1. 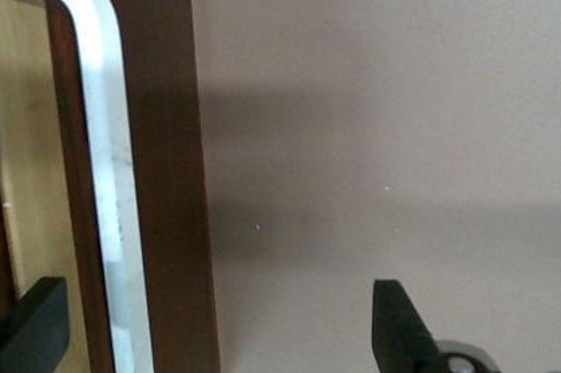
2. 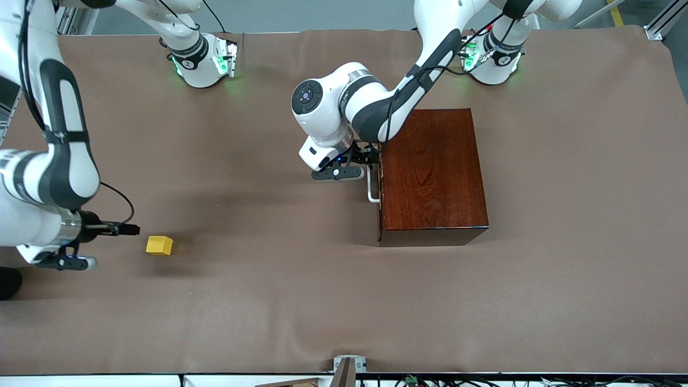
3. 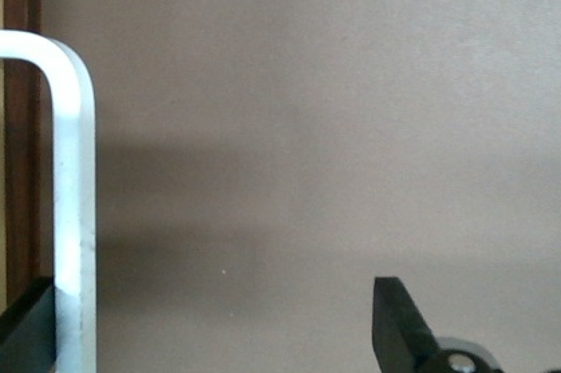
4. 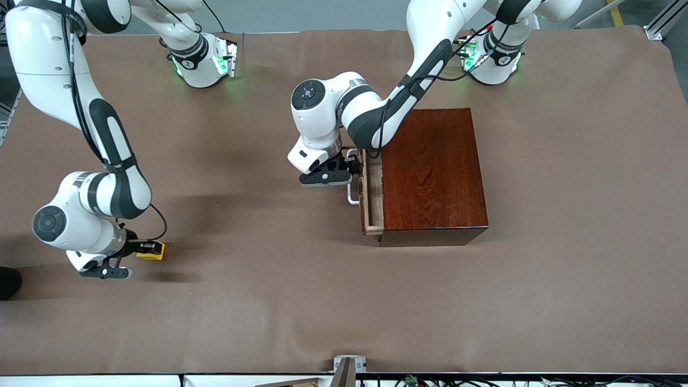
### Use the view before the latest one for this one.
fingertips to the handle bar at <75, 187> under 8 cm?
Yes.

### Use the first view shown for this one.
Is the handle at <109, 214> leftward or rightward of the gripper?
left

